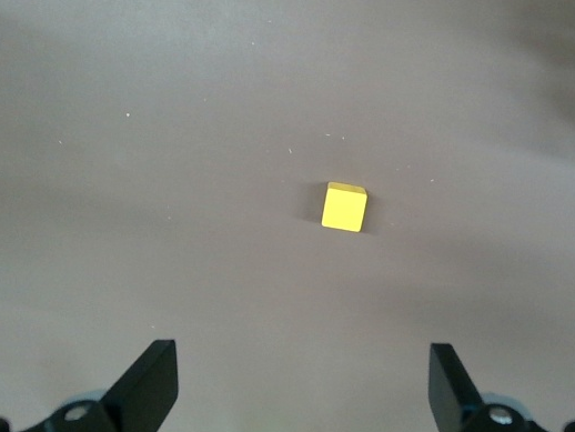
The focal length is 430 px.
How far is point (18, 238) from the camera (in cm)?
60.8
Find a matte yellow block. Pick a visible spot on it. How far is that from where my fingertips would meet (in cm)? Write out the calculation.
Where the fingertips would meet: pixel (307, 353), depth ≈ 16.4 cm
Matte yellow block: pixel (344, 209), depth ≈ 54.5 cm
Forward = object depth − fingertip depth = 54.5 − 16.4 = 38.1 cm
Right of the fingertips ≈ 2.2 cm
Down from the fingertips ≈ -4.4 cm
Straight-line distance = √(forward² + right² + down²) = √(38.1² + 2.2² + (-4.4)²) = 38.4 cm
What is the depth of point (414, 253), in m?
0.602
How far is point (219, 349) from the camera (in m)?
0.639
